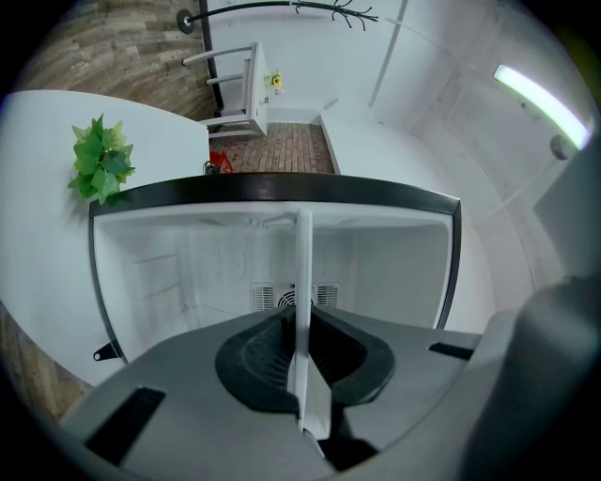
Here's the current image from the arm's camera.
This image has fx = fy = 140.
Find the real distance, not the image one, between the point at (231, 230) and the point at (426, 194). approximately 12.1 inches
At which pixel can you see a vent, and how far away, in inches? (290, 296), 11.6 inches
